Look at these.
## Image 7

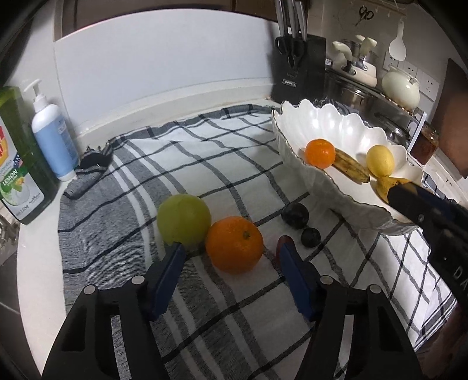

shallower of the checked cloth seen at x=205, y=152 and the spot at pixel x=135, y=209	spot at pixel x=135, y=209
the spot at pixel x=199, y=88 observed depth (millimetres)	342
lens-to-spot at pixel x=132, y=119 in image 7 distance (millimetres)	286
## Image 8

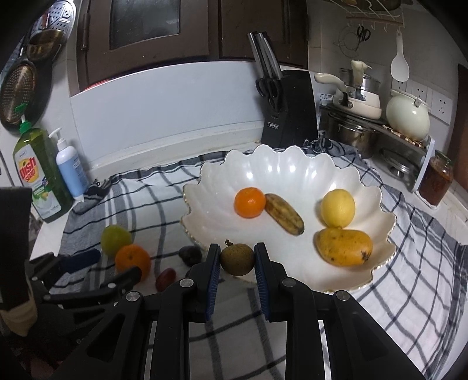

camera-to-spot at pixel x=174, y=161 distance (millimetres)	429
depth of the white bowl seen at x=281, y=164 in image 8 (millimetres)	324
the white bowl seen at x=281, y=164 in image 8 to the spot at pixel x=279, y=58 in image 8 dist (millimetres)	451
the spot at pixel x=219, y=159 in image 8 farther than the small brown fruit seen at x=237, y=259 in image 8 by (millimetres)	313
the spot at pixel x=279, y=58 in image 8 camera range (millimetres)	466
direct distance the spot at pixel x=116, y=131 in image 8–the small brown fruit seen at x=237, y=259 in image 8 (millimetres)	434
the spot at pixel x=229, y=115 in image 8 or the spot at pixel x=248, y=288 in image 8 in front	spot at pixel x=248, y=288 in image 8
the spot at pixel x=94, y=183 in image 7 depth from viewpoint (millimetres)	207
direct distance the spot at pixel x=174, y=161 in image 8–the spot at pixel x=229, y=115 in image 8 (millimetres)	200
